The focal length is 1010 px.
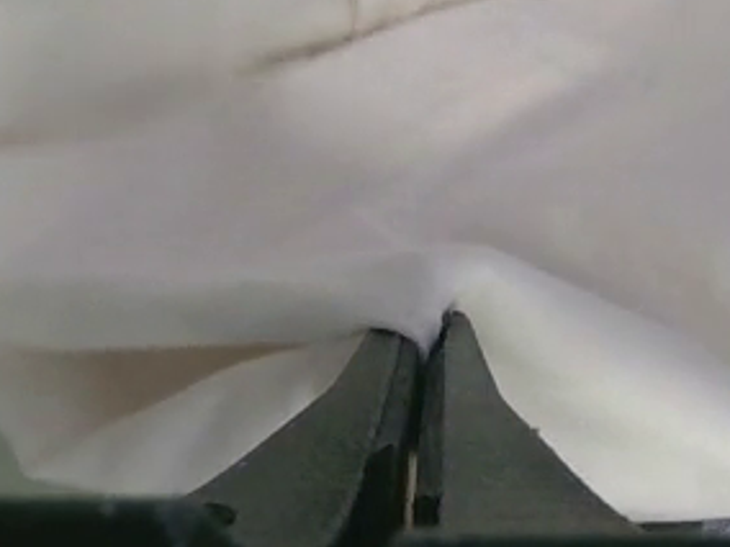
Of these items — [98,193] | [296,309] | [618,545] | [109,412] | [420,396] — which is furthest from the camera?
[98,193]

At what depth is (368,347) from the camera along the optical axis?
0.126m

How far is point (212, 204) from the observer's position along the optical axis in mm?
248

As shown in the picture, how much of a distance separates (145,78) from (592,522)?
0.718ft

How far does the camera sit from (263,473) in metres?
0.088

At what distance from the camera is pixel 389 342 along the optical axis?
0.421ft

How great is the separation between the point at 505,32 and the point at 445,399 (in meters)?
0.225

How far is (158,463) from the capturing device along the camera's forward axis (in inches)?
7.41

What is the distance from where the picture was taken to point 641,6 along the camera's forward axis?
1.051ft

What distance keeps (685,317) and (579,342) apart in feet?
0.138

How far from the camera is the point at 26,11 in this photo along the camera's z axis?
0.246 meters

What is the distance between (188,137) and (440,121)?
0.220 ft

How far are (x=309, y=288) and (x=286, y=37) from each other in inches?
5.86

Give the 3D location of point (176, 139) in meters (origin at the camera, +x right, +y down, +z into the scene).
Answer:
(-0.049, -0.035, 0.267)

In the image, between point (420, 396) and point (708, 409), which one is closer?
point (420, 396)

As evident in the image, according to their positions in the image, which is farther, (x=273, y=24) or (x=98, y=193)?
(x=273, y=24)

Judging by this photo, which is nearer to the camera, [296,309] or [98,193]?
[296,309]

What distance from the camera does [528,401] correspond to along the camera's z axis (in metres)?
0.179

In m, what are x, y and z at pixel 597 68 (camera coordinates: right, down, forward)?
(0.069, -0.061, 0.290)

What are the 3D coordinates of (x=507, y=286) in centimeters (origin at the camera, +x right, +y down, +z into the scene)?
(2.3, 0.2, 16.4)

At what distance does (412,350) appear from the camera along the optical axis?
12.6 centimetres

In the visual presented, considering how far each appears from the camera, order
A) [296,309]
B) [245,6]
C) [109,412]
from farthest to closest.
[245,6] → [109,412] → [296,309]

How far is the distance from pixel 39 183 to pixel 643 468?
157 millimetres
